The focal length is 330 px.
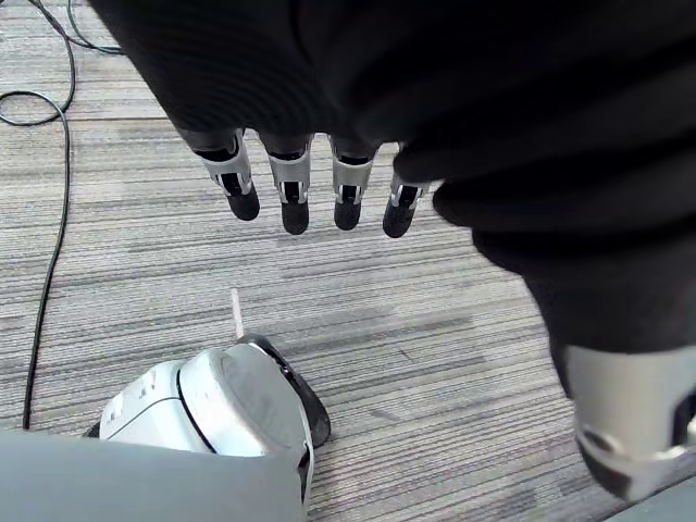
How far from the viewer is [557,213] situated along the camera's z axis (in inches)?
3.09

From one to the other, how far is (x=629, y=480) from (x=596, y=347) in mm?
60

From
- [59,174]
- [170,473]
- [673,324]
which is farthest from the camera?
[59,174]

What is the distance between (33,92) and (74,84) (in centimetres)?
5.9

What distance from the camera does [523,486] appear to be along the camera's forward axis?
489 mm

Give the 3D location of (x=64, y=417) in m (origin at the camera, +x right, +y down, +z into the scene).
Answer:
(-0.357, 0.178, 0.399)

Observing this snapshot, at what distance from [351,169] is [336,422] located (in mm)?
403

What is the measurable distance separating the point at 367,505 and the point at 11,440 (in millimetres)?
428

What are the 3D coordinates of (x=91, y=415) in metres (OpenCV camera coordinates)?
(-0.328, 0.179, 0.406)

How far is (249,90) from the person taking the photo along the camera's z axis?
68 millimetres

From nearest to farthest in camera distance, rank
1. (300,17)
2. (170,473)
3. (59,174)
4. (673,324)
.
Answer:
(300,17), (673,324), (170,473), (59,174)

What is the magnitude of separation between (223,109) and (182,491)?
179 mm

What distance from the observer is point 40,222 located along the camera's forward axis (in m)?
0.463

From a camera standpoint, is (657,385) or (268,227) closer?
(657,385)

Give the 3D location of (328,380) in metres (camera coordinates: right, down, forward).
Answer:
(-0.041, 0.157, 0.476)

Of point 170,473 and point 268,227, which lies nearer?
point 170,473

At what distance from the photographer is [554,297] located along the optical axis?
3.82 inches

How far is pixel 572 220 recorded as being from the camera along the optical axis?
0.257ft

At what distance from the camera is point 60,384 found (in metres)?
0.408

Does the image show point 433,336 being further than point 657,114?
Yes

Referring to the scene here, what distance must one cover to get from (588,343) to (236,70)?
116 mm

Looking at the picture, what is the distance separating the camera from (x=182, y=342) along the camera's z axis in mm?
451

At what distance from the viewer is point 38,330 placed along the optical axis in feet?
1.385
